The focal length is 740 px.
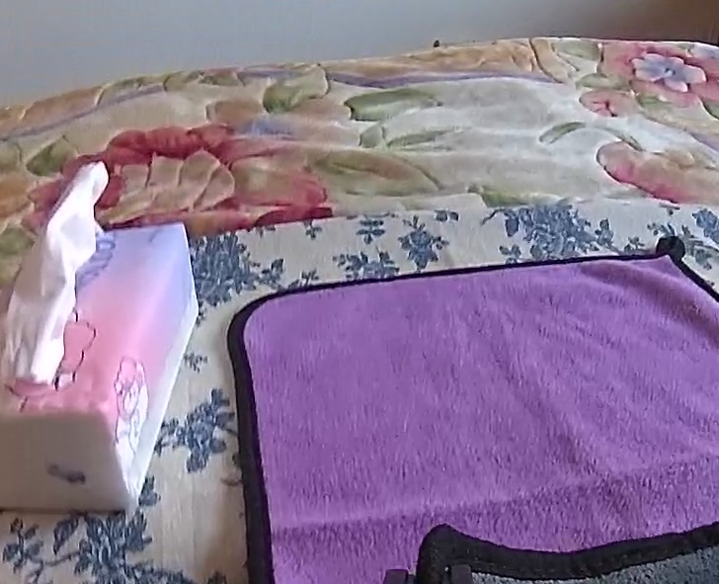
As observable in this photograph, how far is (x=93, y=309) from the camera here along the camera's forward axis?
310 mm

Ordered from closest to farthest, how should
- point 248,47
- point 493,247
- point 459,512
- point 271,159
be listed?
point 459,512 < point 493,247 < point 271,159 < point 248,47

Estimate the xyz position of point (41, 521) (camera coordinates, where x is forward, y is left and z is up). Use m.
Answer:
(0.278, 0.136, -0.090)

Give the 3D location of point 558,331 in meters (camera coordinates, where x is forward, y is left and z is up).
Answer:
(0.381, -0.105, -0.020)

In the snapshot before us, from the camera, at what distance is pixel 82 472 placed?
0.270 metres

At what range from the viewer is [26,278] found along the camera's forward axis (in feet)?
0.936

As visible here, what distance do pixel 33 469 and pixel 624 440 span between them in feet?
0.826

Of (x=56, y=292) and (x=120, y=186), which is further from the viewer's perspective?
(x=120, y=186)

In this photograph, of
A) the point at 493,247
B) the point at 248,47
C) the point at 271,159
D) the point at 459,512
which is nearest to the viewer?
the point at 459,512

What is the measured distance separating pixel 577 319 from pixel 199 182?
36.3cm

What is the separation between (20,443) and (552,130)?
59.6 cm

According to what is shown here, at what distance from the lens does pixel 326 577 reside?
24.4cm

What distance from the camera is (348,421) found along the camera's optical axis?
322 mm

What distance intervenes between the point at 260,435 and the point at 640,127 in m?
0.595

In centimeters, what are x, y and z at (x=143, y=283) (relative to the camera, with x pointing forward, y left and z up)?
(33.4, 10.1, 0.6)

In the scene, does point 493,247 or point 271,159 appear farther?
point 271,159

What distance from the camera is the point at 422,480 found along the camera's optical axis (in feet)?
0.946

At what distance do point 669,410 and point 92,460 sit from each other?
10.05 inches

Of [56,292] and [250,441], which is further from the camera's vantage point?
[250,441]

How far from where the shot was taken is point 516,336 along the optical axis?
37.7 centimetres

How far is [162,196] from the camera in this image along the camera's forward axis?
0.606 metres

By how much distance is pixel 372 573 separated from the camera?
0.245 m
